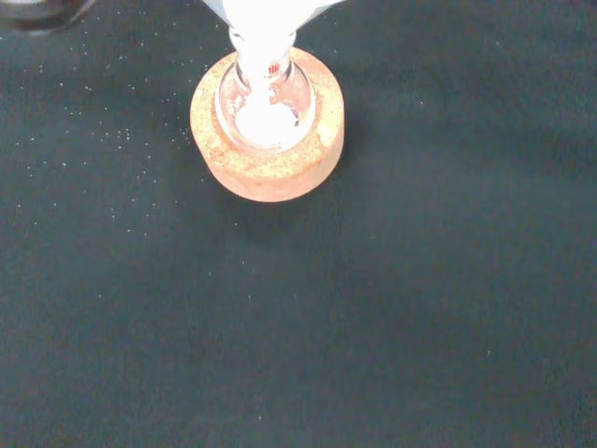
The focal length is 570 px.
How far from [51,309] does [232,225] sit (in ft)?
0.328

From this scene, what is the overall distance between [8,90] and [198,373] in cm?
20.3

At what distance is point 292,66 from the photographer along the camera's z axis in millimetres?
260

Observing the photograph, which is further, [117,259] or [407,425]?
[117,259]

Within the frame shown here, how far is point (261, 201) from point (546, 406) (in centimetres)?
17.0

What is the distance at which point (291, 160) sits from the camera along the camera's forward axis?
0.282 m

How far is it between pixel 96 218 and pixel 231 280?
82 mm

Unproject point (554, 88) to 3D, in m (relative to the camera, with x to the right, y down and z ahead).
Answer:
(0.142, -0.077, 0.322)

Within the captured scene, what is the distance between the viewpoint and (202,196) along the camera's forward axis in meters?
0.309

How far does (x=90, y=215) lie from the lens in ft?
1.010

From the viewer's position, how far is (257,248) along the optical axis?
29.7cm

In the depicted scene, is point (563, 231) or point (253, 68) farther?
point (563, 231)

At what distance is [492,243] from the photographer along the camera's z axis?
293 millimetres

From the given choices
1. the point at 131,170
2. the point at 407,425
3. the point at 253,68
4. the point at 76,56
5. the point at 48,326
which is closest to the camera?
the point at 253,68

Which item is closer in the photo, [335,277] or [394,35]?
[335,277]

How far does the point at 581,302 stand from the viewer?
0.922ft

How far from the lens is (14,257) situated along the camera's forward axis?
0.988 feet

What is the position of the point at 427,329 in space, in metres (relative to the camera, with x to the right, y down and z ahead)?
(0.062, 0.051, 0.280)

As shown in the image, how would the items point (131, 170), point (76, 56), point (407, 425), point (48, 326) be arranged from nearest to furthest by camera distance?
point (407, 425)
point (48, 326)
point (131, 170)
point (76, 56)

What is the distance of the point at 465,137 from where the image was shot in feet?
1.030

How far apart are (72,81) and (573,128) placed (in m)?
0.285

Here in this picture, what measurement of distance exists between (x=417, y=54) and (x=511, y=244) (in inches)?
4.84

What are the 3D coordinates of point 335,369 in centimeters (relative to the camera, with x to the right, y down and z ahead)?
(1.6, 7.0, 27.5)
